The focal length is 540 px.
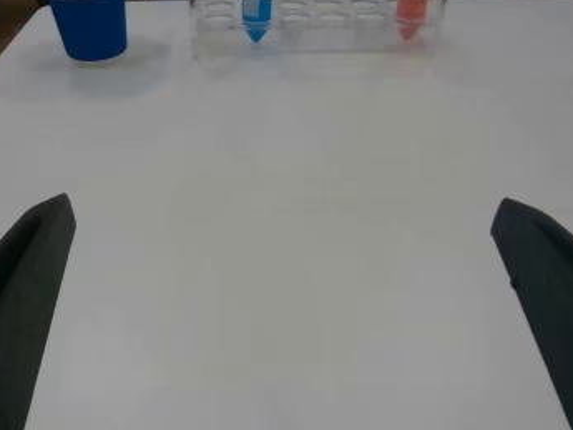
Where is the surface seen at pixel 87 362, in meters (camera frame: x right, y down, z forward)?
(-0.098, 0.073, 0.253)

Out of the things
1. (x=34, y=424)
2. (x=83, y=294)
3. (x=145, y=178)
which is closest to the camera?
(x=34, y=424)

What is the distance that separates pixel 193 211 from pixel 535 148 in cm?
25.8

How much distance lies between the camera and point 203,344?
0.872 ft

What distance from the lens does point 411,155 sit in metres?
0.403

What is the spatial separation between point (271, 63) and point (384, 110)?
12.6cm

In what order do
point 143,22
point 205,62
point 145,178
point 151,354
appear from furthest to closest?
point 143,22 → point 205,62 → point 145,178 → point 151,354

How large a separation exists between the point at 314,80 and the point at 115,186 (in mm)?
215

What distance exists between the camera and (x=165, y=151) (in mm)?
394

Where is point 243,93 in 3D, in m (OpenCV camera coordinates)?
(-0.038, -0.104, 0.465)

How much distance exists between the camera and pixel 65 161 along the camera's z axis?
380mm

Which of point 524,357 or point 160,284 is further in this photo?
point 160,284

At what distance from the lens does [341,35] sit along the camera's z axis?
0.544 meters

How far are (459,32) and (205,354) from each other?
46.3cm

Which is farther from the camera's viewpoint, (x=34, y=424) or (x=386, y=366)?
(x=386, y=366)

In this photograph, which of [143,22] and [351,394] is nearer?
[351,394]

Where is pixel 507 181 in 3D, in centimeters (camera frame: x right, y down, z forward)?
(15.0, -2.2, 38.1)

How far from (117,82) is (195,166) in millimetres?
153

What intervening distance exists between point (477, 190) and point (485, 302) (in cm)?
10.2

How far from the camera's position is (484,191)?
37.2 cm

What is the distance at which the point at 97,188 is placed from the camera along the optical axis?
359 mm

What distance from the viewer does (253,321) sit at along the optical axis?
0.915 feet

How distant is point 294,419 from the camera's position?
0.237 metres
